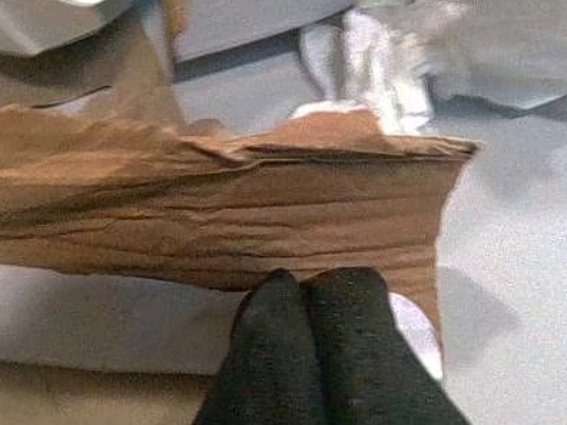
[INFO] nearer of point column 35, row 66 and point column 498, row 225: point column 498, row 225
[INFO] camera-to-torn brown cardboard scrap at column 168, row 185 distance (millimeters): 98
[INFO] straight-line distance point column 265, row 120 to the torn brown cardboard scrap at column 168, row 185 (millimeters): 47
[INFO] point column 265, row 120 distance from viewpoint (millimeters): 140
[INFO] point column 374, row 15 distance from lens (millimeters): 139
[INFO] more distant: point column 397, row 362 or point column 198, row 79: point column 198, row 79
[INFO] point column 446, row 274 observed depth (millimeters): 122
